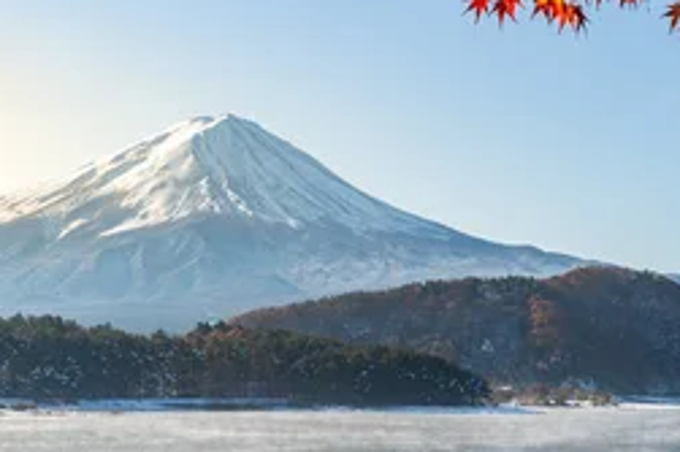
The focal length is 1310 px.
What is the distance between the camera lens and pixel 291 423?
224 feet

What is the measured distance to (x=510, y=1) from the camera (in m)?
6.72

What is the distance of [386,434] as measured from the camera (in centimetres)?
5529

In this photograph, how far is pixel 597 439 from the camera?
52.9m

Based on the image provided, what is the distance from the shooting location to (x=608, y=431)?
6101cm

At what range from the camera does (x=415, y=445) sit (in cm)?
4685

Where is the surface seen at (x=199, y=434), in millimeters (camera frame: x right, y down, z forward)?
(-5654, 8510, 54390)

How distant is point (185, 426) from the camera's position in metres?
62.6

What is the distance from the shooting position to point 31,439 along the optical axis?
160ft

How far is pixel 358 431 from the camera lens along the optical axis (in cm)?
5855
